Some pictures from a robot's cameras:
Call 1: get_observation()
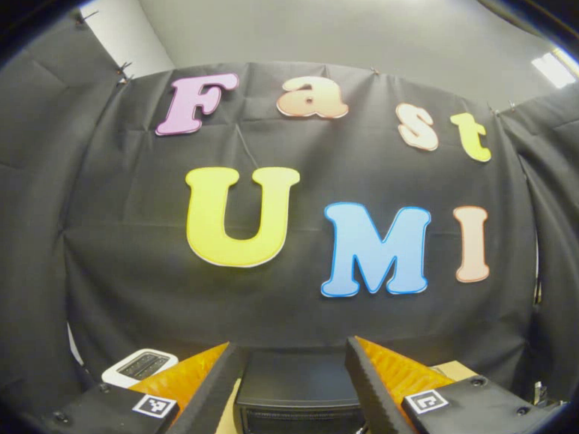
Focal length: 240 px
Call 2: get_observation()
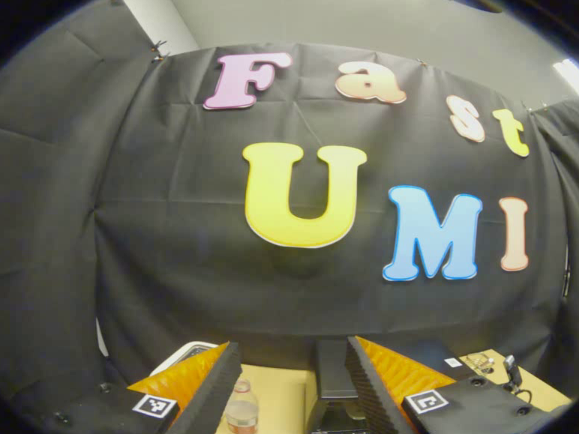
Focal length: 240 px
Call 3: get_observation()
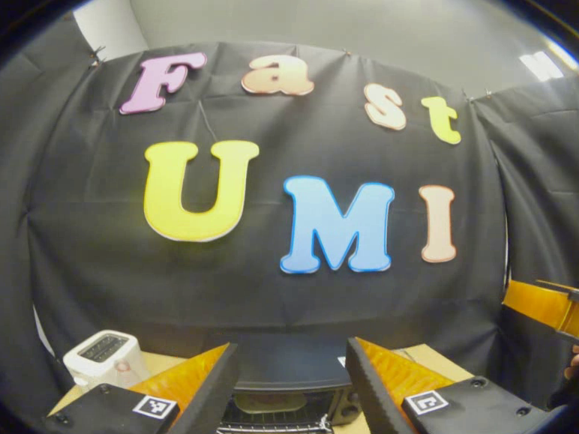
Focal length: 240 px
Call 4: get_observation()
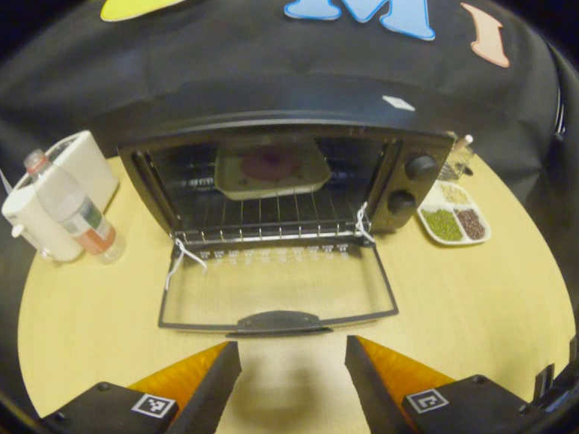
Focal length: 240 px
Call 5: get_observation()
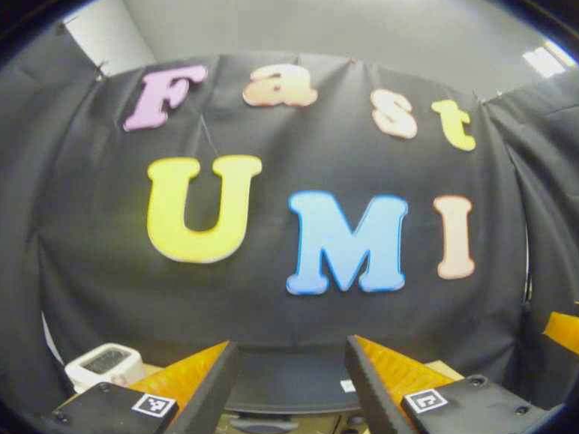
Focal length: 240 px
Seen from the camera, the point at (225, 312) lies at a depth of 48.0 cm.
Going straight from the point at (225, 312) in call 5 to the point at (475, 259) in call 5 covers 68.8 cm.
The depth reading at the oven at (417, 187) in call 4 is 25.6 cm.
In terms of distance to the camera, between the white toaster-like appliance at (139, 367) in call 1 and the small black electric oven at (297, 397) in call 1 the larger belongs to the white toaster-like appliance.
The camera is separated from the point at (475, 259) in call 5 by 52.7 cm.
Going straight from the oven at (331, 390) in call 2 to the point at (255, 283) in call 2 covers 39.7 cm.
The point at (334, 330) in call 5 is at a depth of 49.0 cm.
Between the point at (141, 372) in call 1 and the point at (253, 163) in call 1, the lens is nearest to the point at (141, 372) in call 1.
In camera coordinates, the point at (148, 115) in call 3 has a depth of 66.1 cm.
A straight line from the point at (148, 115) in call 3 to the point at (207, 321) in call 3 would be 80.4 cm long.
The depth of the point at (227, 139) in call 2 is 70.9 cm.
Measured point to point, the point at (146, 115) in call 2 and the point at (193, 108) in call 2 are 19.7 cm apart.
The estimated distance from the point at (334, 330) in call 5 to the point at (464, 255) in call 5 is 42.2 cm.
